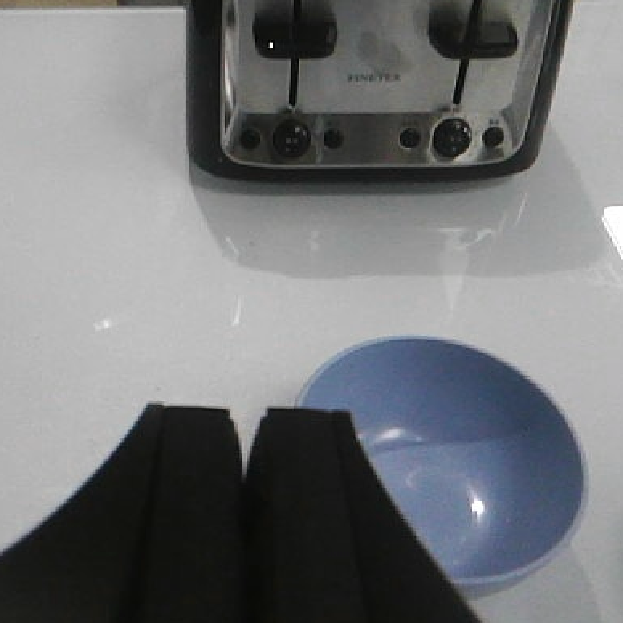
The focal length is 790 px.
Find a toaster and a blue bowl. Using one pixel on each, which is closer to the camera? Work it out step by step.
Toaster: at (355, 57), depth ≈ 53.5 cm
Blue bowl: at (474, 453), depth ≈ 41.9 cm
Comparison: 41.9 < 53.5
Closer to the camera: blue bowl
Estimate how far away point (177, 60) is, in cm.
76.1
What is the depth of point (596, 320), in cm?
50.5
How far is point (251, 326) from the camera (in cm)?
50.1
